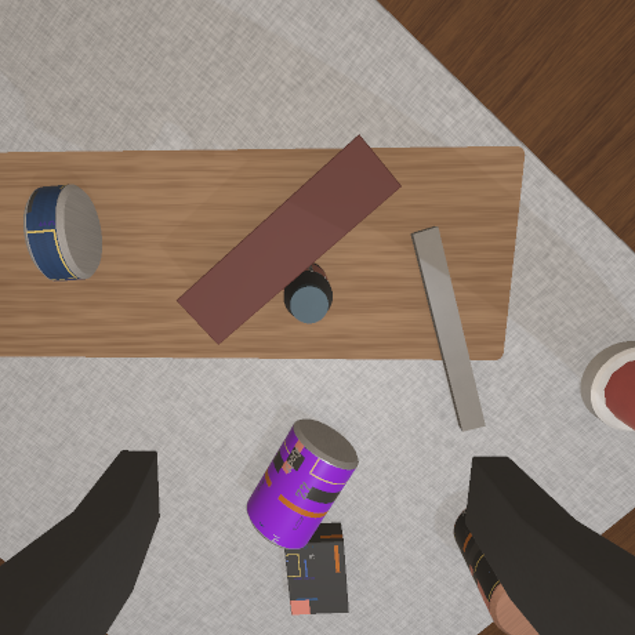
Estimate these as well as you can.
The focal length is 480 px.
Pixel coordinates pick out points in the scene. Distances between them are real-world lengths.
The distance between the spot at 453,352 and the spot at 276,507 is 23 cm.
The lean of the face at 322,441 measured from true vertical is 0°.
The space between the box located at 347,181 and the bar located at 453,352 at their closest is 6 cm.
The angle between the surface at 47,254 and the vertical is 69°.
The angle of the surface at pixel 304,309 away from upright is 90°.
